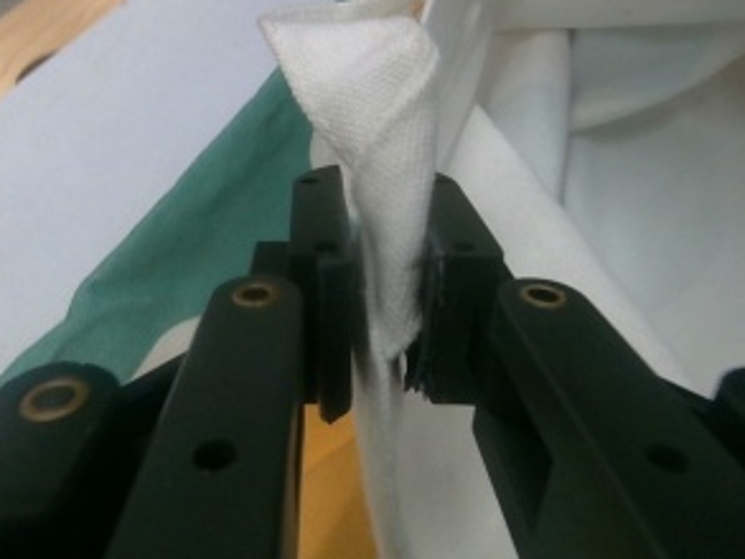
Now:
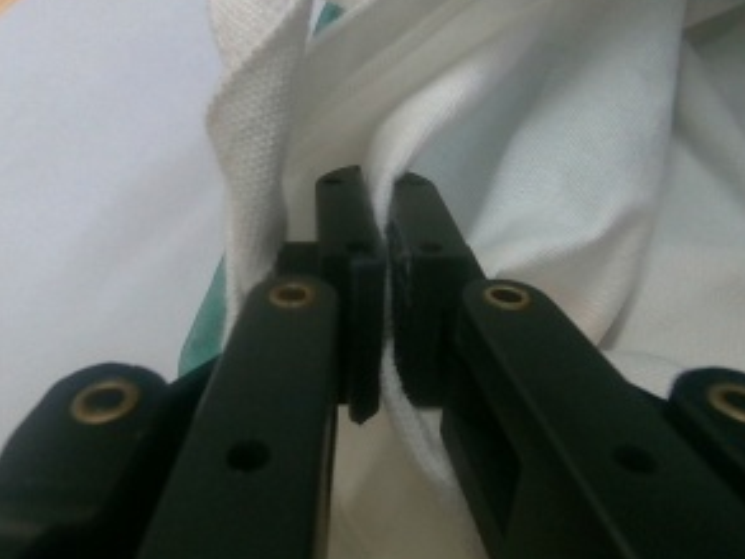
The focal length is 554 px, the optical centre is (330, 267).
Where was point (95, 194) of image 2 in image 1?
[67, 289]
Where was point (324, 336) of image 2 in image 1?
on the gripper
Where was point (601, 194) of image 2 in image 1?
hidden
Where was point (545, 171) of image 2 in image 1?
hidden
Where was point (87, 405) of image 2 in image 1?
on the gripper
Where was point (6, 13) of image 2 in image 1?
out of view
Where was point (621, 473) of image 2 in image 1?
on the gripper
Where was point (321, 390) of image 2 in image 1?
on the gripper
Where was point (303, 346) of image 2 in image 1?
on the gripper
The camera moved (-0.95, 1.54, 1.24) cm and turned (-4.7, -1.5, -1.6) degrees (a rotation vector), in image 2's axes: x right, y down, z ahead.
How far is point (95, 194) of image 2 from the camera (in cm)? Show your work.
Match in image 1: (67, 289)
Lens distortion: small
Corrected for the turn = (67, 289) rotated by (4.7, 1.5, 1.6) degrees = (85, 236)
Shift in y = 236 − 194 = 42 px
Pixels from centre = 236 − 267 = -31 px
Depth = (focal length × move down − pixels from centre × move ahead) / shift = (554 × 1.54 − (-31) × 1.24) / 42 = (853.16 − (-38.44)) / 42 = 891.6 / 42 = 21.2 cm
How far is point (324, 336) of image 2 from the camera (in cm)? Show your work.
Match in image 1: it moves with the camera, so can't triangulate
Depth by eye ≈ 7.2 cm
